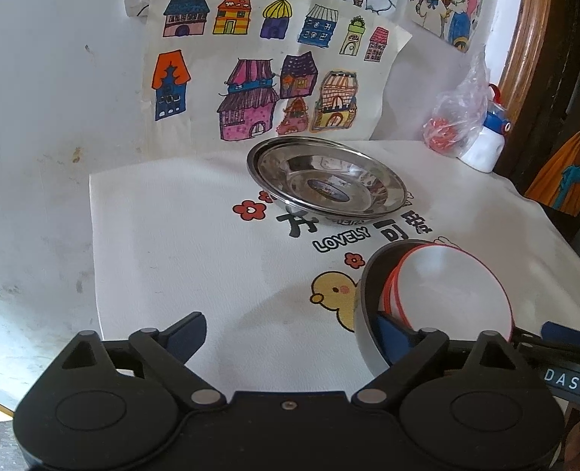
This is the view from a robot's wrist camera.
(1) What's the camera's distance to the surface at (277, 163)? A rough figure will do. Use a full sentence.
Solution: From where the picture was taken, the surface at (277, 163) is about 12 inches away.
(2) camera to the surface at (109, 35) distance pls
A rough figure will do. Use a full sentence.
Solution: The camera sees the surface at (109, 35) at a depth of 7 inches.
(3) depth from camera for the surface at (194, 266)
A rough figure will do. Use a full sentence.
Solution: From the lens, the surface at (194, 266) is about 8 inches away.
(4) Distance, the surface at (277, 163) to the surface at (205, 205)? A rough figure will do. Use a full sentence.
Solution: The Euclidean distance from the surface at (277, 163) to the surface at (205, 205) measures 4 inches.
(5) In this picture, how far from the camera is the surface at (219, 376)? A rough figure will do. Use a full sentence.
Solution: From the viewpoint of this photo, the surface at (219, 376) is 6 inches away.
